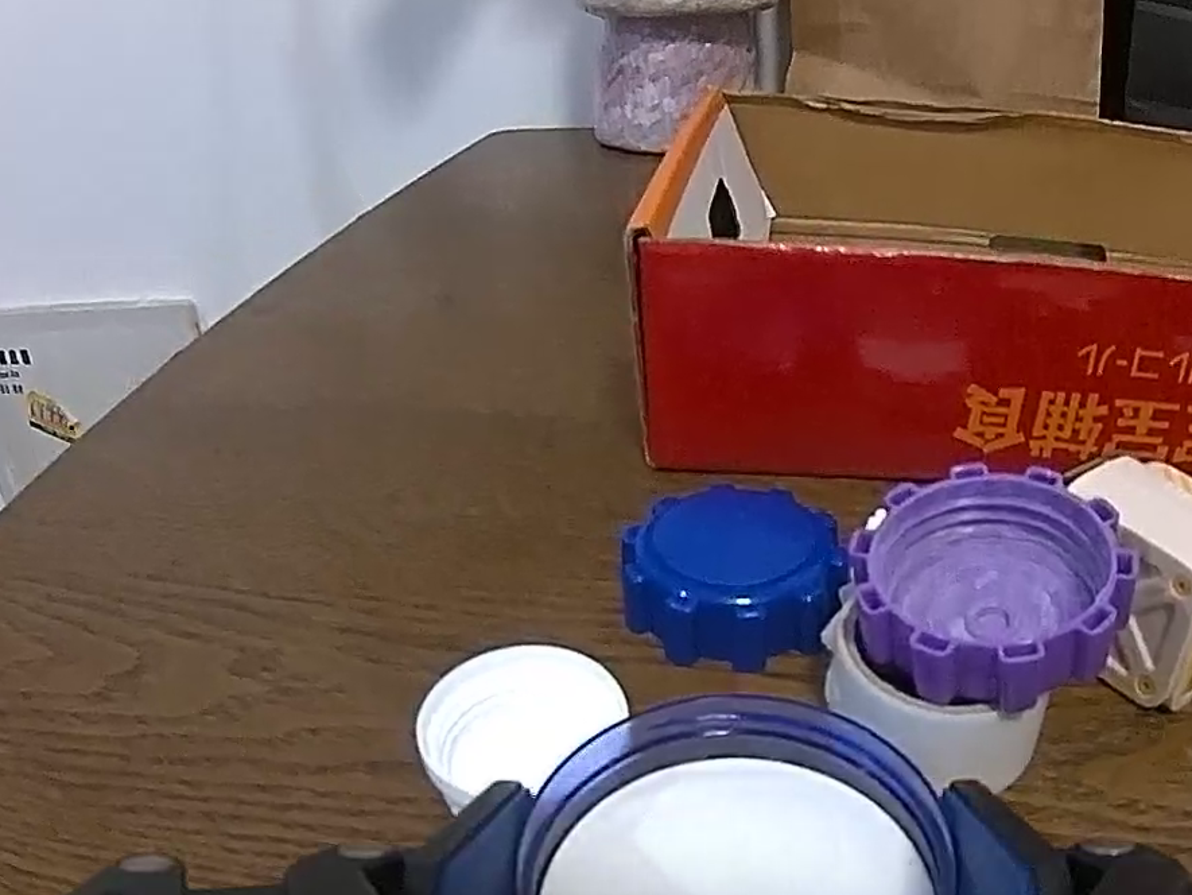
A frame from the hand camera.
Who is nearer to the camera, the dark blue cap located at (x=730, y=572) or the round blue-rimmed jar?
round blue-rimmed jar

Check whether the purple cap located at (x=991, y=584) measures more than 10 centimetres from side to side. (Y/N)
N

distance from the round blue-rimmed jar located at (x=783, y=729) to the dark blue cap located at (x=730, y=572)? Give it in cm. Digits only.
7.5

